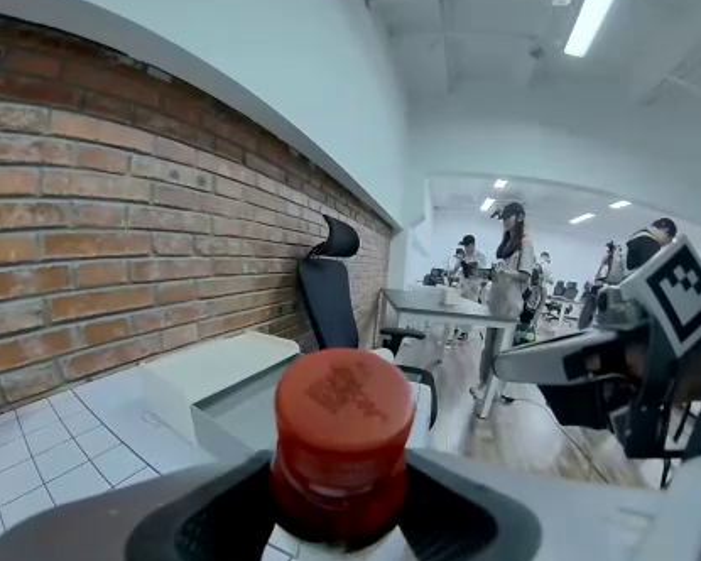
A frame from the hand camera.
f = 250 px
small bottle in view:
Yes.
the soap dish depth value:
Not in the image.
